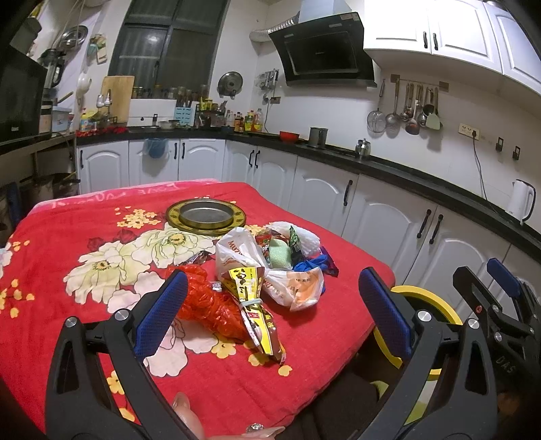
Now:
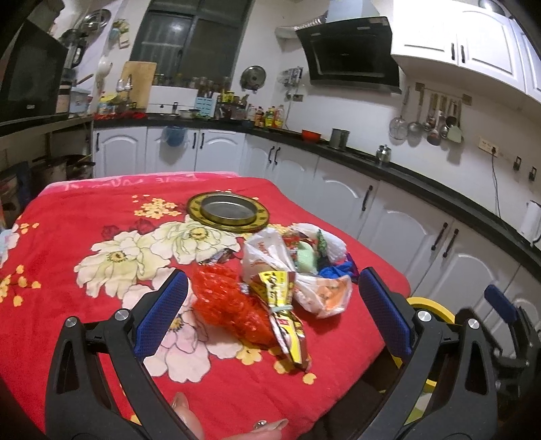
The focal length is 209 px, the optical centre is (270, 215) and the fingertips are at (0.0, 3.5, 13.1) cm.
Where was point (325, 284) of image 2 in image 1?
[295, 277]
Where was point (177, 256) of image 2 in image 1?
[156, 261]
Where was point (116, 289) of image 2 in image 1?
[102, 295]
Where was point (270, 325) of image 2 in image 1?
[241, 319]
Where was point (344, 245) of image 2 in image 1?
[317, 239]
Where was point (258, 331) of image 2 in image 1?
[230, 325]
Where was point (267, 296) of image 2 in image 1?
[237, 292]
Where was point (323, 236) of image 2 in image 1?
[295, 231]
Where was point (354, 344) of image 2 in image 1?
[331, 335]
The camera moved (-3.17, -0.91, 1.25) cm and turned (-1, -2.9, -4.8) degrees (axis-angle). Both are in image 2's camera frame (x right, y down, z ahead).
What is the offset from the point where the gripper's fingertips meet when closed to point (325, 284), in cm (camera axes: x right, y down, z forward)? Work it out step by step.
Match in image 1: (295, 277)
Lens distortion: too large to triangulate
Depth by eye: about 26.4 cm
Right of the camera: about 7.4 cm
Down from the camera: about 9.2 cm
From the fingertips = (right, down, depth) - fingertips = (7.4, 9.2, 26.4) - (0.0, 3.5, 13.1) = (7.4, 5.7, 13.3) cm
Between the fingers? no
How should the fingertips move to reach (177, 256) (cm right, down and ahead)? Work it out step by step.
Match in image 1: (156, 261)
Lens distortion: too large to triangulate
Depth by eye: about 30.2 cm
Right of the camera: about -14.7 cm
Down from the camera: about 6.4 cm
From the fingertips = (right, down, depth) - fingertips = (-14.7, 6.4, 30.2) - (0.0, 3.5, 13.1) = (-14.7, 2.9, 17.1) cm
Between the fingers? no
